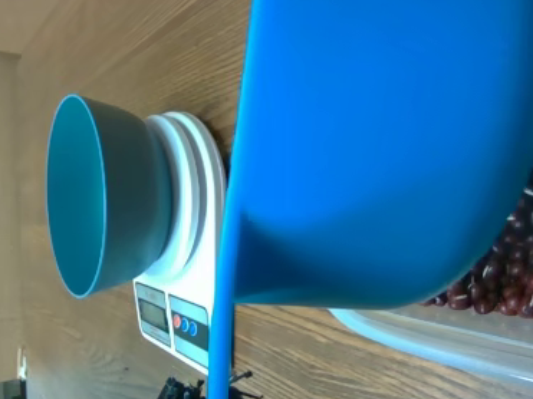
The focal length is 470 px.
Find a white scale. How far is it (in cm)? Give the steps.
Location: (174, 289)
Edges: (170, 352), (189, 114)
Size in pixels = sqrt((189 - 170)^2 + (352 - 114)^2) = 239 px
Actual size ≈ 21.9 cm
Distance = focal length * actual size / size in pixels = 470 * 21.9 / 239 = 43.1 cm
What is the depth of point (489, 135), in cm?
8.8
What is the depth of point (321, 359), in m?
0.299
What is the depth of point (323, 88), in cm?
8.7
